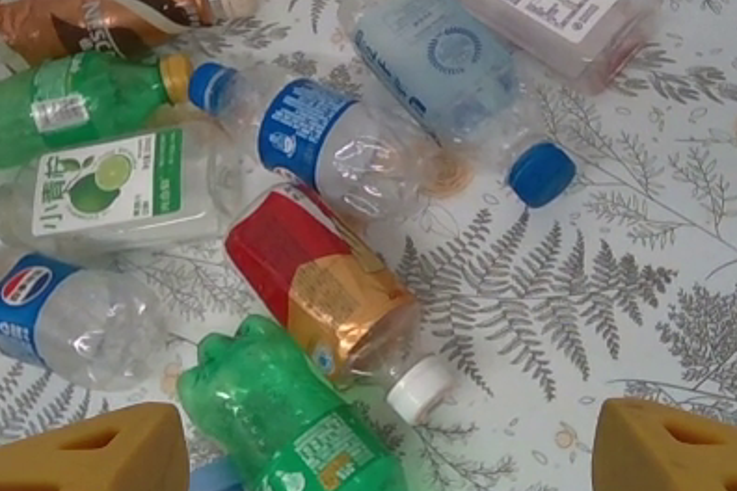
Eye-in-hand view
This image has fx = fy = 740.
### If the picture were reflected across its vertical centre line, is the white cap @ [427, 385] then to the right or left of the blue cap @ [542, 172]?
right

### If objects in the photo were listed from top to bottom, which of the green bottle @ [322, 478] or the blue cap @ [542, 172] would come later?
the green bottle

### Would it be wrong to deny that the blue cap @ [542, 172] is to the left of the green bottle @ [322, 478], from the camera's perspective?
no

